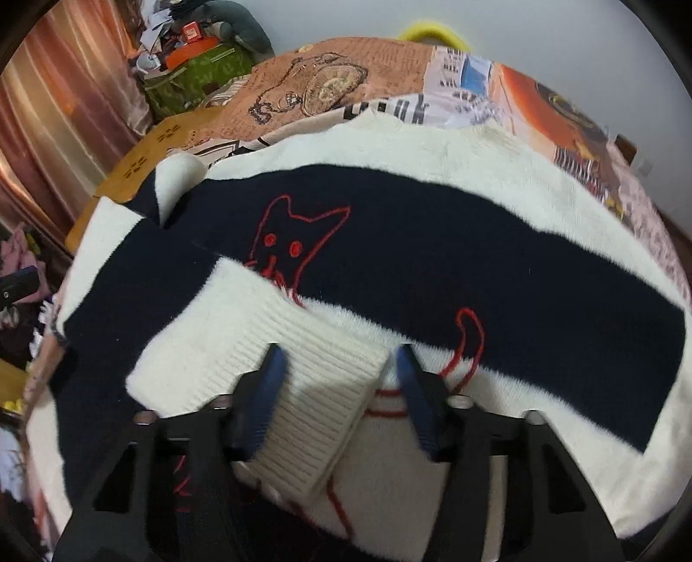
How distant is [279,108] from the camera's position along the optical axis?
0.384 meters

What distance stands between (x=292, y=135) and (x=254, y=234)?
15.9cm

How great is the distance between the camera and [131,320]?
12.8 centimetres

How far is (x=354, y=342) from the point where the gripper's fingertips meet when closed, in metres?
0.020

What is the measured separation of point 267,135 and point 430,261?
24.6 centimetres

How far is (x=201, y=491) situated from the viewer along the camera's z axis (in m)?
0.043

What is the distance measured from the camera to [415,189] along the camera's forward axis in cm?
14.7

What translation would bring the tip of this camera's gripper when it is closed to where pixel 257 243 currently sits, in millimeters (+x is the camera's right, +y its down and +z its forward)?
(-49, -64, 25)

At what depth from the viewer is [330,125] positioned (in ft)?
0.781

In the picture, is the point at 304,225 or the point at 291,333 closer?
the point at 291,333

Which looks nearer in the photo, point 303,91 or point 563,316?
point 563,316

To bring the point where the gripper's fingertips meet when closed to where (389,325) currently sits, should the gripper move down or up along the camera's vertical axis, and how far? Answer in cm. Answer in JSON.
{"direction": "up", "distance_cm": 2.0}

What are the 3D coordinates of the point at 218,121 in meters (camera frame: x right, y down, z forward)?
(-0.219, -0.307, 0.385)

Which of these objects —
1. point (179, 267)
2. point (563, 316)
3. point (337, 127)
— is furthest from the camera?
point (337, 127)

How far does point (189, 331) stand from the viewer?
127 millimetres

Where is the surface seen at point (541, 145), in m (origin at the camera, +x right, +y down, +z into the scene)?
(0.178, -0.124, 0.156)

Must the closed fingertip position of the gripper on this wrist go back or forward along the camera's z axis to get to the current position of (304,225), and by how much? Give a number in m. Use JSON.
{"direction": "forward", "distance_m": 0.020}

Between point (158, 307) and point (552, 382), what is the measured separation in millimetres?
209

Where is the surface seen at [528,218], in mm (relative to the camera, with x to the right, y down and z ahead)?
(113, -41, 125)

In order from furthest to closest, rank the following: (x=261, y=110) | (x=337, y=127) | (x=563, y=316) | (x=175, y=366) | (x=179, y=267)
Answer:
(x=261, y=110), (x=337, y=127), (x=179, y=267), (x=175, y=366), (x=563, y=316)

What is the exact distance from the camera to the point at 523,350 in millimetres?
92

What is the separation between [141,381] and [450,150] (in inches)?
10.22

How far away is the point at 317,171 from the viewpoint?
17.9 cm

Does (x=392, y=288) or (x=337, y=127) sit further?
(x=337, y=127)

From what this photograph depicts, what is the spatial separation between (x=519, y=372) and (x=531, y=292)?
3.8 centimetres

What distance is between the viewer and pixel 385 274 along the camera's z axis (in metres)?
0.123

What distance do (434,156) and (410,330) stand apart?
0.138 meters
